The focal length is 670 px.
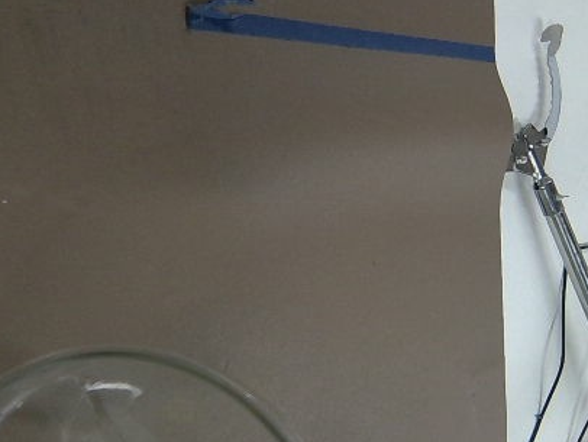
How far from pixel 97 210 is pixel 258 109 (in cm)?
9.1

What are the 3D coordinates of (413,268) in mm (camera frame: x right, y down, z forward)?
(68, 27, 385)

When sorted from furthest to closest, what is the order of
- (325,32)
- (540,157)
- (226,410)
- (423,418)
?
(540,157) > (423,418) > (325,32) > (226,410)

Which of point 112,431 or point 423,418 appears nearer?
point 112,431

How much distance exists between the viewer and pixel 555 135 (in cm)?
66.6

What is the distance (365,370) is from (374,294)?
0.134 ft

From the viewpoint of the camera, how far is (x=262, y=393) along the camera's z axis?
319 millimetres

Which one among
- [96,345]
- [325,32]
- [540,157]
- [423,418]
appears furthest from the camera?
[540,157]

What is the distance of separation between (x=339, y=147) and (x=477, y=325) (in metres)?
0.157

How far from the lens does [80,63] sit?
0.262 meters

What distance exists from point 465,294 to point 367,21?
0.174m

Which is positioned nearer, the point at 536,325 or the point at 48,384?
the point at 48,384

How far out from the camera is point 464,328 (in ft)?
1.358

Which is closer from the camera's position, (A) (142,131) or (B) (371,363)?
(A) (142,131)

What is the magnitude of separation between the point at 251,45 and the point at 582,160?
1.642 ft

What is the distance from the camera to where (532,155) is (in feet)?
2.005

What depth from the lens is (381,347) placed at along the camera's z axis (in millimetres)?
369

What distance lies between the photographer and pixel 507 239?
0.618 m

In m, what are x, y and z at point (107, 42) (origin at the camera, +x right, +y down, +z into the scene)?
(-0.074, -0.071, 0.270)

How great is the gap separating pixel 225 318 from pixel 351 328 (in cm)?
8.0

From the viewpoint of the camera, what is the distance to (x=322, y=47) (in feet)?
1.113

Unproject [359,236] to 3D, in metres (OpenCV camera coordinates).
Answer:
(0.035, 0.008, 0.357)

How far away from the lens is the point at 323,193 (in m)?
0.342
